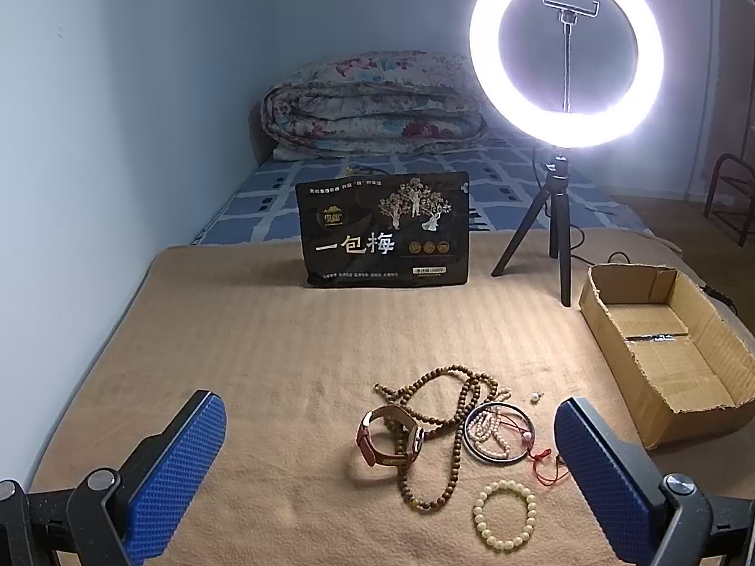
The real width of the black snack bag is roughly 16 cm.
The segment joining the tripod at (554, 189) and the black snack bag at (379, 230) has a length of 25 cm.
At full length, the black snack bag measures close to 23 cm.
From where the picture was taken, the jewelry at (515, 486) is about 30 cm away.
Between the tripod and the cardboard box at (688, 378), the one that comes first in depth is the cardboard box.
